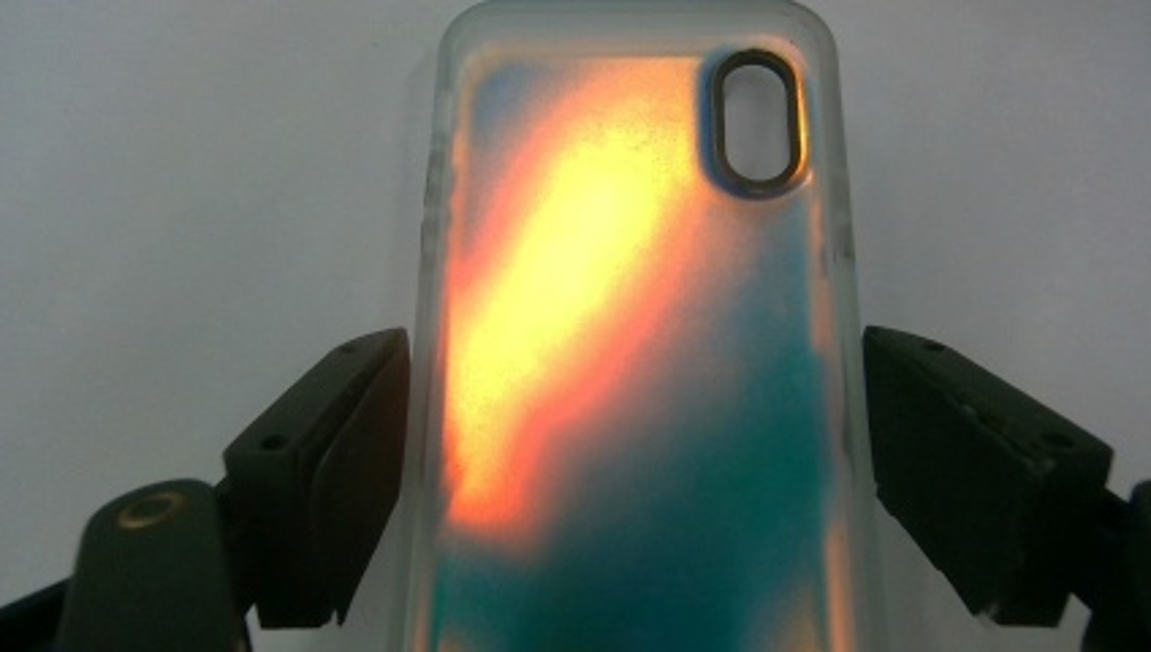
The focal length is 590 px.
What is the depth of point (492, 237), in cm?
9.3
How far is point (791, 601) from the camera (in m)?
0.081
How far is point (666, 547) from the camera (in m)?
0.083
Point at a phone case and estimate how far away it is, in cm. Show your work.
Pixel: (636, 449)
Edge pixels: (419, 327), (856, 327)
Span in the image = 856 - 419 = 437 px
Physical span ~ 6.7 cm
Distance from the camera = focal length * physical span / span in the image = 590 * 6.7 / 437 = 9.0 cm
